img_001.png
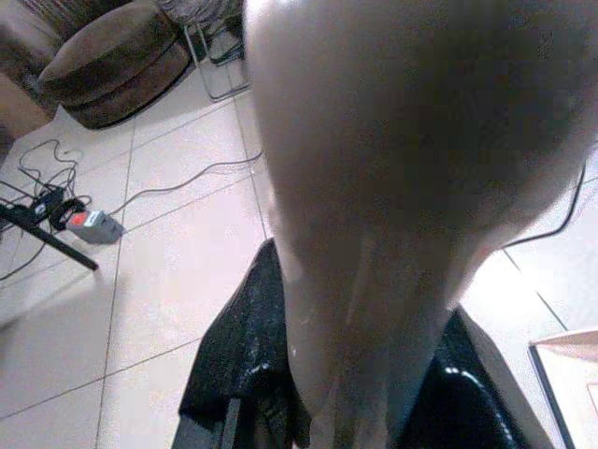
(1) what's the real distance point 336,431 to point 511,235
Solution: 4 centimeters
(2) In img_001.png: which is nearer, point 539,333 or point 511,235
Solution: point 511,235
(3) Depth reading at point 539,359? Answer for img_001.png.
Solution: 70 centimeters
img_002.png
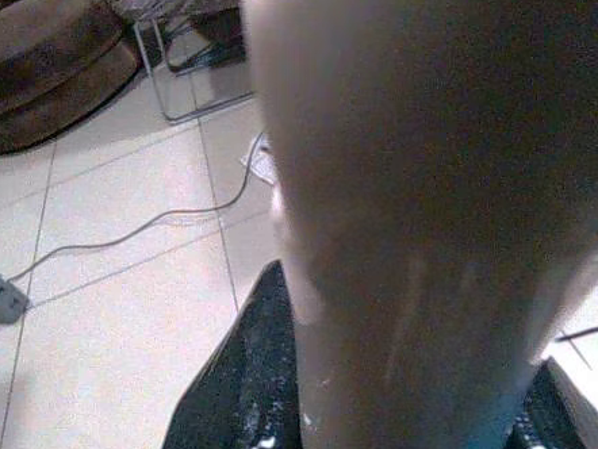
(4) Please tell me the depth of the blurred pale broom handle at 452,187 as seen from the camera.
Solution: 6 centimeters
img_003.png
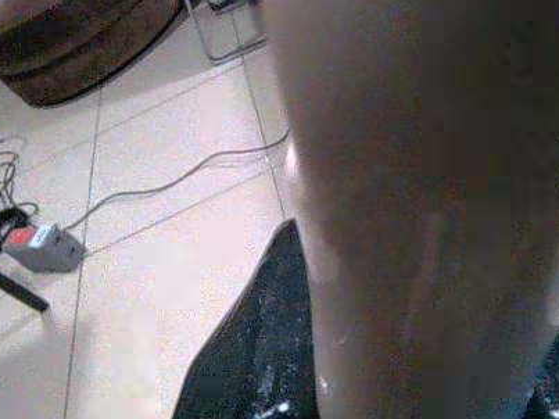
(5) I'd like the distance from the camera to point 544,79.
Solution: 5 centimeters
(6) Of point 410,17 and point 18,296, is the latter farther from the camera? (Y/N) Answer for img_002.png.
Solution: Y
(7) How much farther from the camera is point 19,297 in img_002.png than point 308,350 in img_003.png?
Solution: 129 centimeters
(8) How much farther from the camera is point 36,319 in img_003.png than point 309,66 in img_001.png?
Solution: 131 centimeters
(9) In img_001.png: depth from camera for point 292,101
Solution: 5 centimeters
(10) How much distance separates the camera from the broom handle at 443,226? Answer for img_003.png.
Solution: 5 centimeters
